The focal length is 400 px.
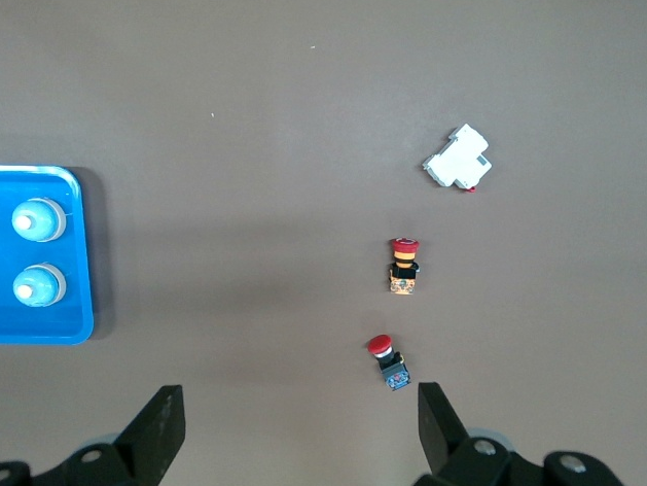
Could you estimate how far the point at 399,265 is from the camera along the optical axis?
56.5 centimetres

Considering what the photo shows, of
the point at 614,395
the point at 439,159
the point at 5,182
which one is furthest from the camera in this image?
the point at 614,395

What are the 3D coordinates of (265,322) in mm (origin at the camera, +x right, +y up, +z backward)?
(-88, -122, -612)

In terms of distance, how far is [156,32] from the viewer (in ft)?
1.787

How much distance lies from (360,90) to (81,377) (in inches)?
24.37

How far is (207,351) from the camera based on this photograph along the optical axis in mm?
622

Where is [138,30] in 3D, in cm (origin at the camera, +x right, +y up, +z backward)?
(-25.4, 29.1, -54.5)

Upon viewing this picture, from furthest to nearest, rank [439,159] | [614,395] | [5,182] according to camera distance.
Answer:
[614,395]
[5,182]
[439,159]

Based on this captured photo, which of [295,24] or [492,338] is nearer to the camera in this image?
[295,24]

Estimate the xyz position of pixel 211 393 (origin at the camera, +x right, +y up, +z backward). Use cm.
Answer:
(-17.9, -24.1, -63.5)

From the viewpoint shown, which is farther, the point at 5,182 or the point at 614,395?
the point at 614,395

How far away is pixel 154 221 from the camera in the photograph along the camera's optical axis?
1.932ft

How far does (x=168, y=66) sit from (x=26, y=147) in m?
0.240

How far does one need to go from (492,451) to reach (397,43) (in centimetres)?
54.8

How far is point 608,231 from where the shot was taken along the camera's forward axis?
57.3cm

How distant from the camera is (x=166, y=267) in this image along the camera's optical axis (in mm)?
600

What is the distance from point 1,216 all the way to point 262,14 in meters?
0.479

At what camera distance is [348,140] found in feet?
1.846

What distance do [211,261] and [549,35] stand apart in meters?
0.568

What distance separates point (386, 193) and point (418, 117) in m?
0.113

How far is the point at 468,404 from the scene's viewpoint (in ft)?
2.054

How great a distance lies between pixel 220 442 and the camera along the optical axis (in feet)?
2.131

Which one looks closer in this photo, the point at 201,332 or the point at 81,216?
the point at 81,216
